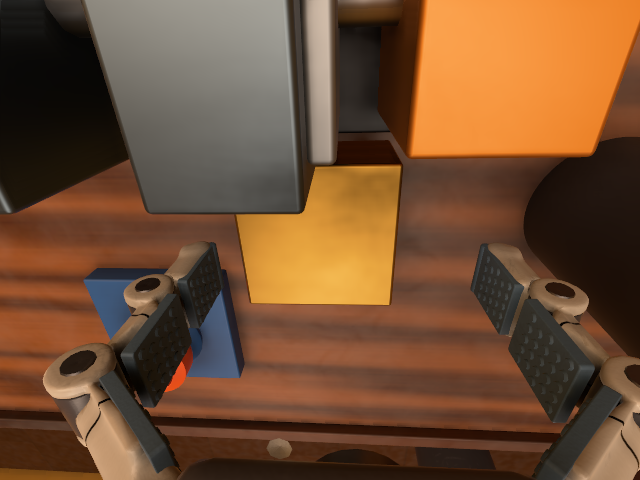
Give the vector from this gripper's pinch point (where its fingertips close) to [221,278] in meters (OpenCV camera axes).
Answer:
(-0.053, 0.006, 0.003)

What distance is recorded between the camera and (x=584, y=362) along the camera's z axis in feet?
0.259

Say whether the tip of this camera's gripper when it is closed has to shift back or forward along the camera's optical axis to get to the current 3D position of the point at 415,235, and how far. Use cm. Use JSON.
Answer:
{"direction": "forward", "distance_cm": 10.2}

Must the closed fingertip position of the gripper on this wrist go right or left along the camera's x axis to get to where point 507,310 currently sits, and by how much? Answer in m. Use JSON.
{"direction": "right", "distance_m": 0.052}

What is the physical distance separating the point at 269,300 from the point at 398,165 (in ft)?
0.369

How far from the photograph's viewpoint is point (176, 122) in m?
0.075

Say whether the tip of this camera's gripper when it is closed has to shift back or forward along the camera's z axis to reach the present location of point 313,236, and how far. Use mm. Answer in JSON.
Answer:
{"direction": "forward", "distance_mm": 45}

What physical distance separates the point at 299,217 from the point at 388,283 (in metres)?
0.067

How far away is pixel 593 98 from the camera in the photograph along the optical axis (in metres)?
0.081

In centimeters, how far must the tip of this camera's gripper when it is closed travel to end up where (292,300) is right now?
7.8

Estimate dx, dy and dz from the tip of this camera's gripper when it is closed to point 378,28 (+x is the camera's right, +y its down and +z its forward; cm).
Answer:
(1.7, -10.8, 1.3)

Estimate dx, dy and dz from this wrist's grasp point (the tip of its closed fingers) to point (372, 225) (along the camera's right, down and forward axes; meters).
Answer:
(0.018, -0.018, 0.040)

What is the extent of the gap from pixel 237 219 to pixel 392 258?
90 mm

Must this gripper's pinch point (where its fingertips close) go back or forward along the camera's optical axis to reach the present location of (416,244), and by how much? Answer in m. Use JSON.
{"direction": "forward", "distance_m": 0.106}

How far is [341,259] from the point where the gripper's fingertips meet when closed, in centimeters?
5.1

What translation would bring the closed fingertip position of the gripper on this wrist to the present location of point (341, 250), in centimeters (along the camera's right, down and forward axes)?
(0.2, -0.4, 4.8)

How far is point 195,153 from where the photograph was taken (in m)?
0.079

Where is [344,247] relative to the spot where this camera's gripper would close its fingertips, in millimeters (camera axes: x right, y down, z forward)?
(3, -6, 47)

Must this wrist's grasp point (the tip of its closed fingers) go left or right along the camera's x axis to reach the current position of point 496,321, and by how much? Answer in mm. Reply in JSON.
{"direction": "right", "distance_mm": 52}

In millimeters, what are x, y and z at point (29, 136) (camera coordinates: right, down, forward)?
(-83, -30, 95)
